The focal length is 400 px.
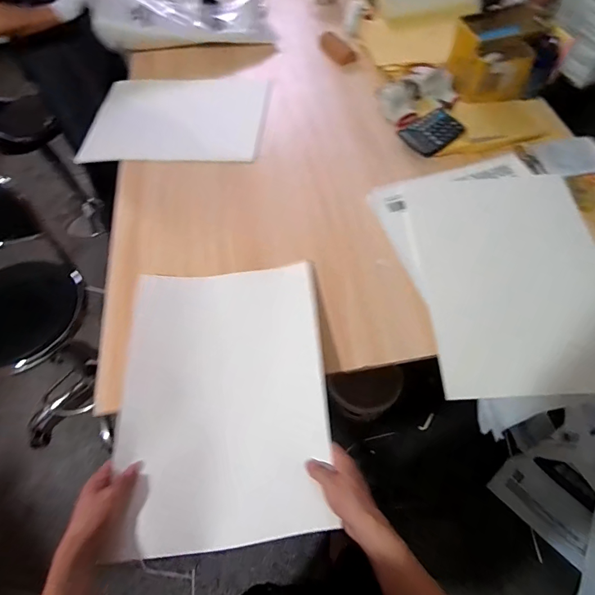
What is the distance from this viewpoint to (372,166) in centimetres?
100.5

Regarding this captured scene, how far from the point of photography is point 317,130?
3.636 ft

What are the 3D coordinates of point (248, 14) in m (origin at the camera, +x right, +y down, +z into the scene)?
(-0.173, -1.007, 1.413)

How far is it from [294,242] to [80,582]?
0.698 meters

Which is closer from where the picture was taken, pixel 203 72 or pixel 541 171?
pixel 541 171

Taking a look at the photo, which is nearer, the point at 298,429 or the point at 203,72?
the point at 298,429

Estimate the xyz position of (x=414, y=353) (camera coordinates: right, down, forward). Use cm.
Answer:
(22.5, 10.7, 76.1)

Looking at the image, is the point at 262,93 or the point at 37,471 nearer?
the point at 262,93

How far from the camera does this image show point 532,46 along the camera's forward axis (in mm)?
1030

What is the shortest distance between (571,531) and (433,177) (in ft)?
4.045

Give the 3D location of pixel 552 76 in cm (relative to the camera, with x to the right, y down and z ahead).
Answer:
(69.4, -60.1, 107.9)

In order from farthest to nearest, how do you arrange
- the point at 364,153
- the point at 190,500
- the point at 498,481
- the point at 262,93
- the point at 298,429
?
1. the point at 498,481
2. the point at 262,93
3. the point at 364,153
4. the point at 298,429
5. the point at 190,500

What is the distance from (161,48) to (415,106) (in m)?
0.850

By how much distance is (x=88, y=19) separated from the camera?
4.285ft

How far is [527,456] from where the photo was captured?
1.374 m

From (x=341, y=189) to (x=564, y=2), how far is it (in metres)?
1.858

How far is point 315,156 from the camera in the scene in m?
1.058

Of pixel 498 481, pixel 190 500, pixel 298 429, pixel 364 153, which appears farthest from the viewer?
pixel 498 481

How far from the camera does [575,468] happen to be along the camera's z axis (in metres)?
1.325

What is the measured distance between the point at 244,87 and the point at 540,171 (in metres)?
0.873

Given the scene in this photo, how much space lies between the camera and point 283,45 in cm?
134.8

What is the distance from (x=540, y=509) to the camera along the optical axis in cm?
133.4

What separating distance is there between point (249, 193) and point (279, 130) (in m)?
0.244
